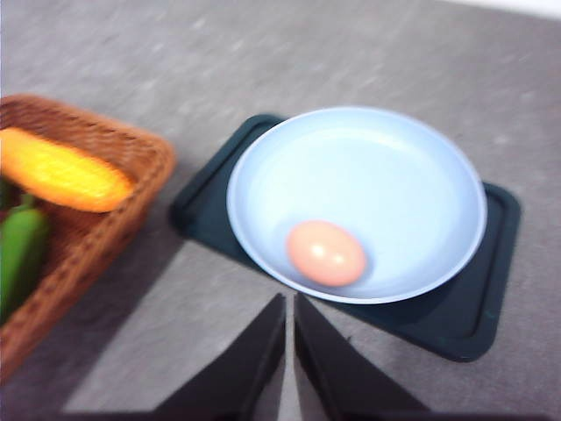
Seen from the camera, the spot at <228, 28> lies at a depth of 53.5 centimetres.
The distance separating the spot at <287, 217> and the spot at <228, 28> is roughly 33.3 centimetres.
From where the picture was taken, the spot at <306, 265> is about 26.8 centimetres away.
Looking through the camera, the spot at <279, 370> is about 9.4 centimetres away.
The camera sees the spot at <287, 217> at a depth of 33.0 centimetres.
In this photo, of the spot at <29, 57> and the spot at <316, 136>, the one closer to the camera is the spot at <316, 136>.
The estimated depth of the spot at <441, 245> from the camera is 30.1 centimetres.
